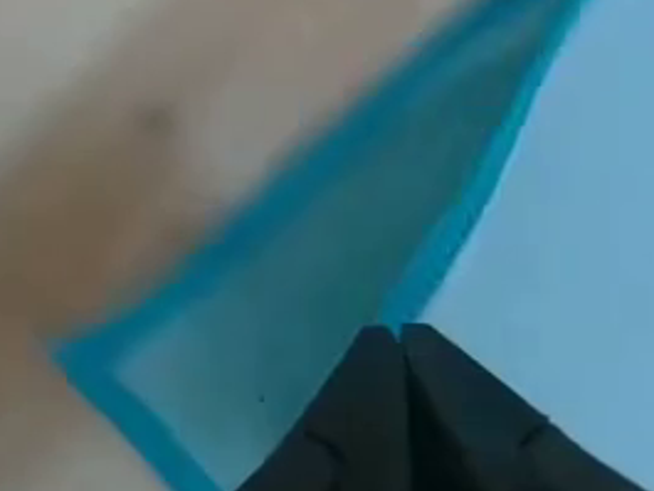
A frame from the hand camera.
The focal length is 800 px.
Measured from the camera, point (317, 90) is 0.147 meters away.
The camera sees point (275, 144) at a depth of 0.145 meters.
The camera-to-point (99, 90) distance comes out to 0.129 meters.
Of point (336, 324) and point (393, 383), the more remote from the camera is point (336, 324).
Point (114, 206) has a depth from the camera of 0.133 meters.
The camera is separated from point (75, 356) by 0.133 meters.
